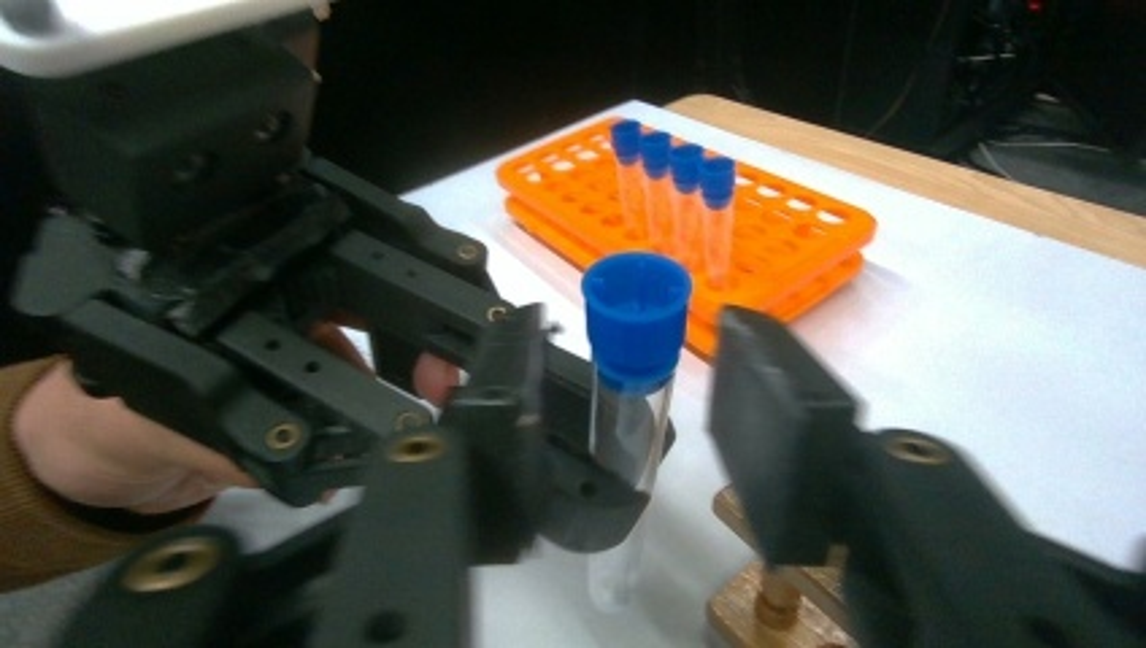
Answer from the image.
Along its longest axis, the blue cap at pixel (633, 284) measures 24 millimetres.
To fit around the blue cap at pixel (633, 284), the fingers should spread 15 millimetres.
Seen from the camera, the blue cap at pixel (633, 284) lies at a depth of 93 millimetres.
